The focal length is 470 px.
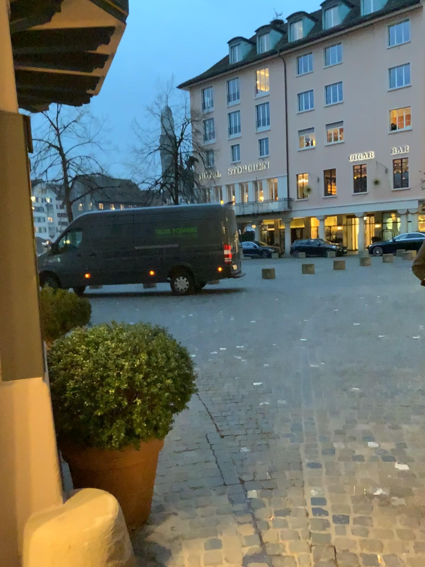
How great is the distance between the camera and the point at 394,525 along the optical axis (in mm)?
2268

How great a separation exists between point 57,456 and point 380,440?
224cm

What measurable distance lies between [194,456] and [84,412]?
1.32 meters

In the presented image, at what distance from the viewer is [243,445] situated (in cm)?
332

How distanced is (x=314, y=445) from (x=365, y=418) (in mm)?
633

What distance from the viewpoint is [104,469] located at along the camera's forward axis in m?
2.24

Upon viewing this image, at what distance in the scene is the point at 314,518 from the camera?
93.4 inches

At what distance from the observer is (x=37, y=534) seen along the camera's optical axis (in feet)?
5.52

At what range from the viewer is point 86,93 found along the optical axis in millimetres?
4469

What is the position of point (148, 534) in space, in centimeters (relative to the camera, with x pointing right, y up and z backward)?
(-31, -124, -228)

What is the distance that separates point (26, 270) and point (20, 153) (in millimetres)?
436

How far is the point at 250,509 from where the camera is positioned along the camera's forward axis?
248 cm

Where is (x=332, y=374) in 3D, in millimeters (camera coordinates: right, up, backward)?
(1243, -1001, -4855)

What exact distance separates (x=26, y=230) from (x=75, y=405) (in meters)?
0.83

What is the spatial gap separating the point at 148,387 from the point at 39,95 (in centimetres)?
339

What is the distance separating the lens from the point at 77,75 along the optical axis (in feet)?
13.8

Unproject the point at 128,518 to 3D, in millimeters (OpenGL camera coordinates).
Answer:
(-412, -1193, -2330)

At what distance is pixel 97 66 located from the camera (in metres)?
3.99
